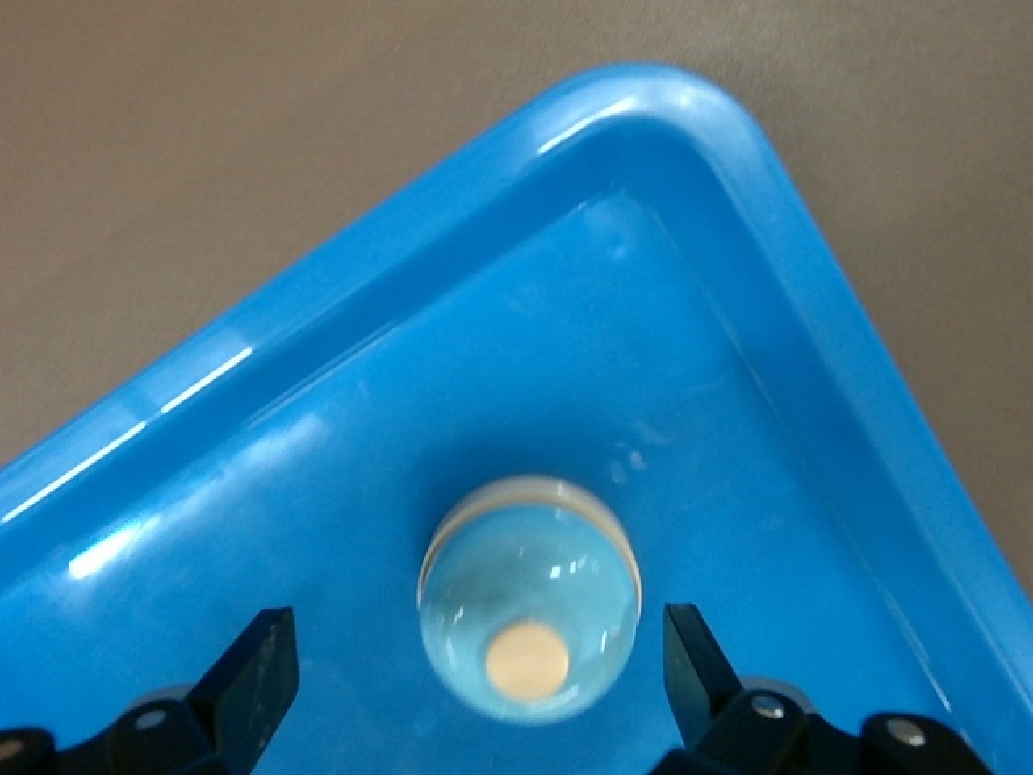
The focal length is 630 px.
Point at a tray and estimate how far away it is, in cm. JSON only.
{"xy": [604, 302], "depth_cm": 17.6}
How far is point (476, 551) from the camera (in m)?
0.159
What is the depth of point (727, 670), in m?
0.117
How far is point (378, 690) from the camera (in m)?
0.197
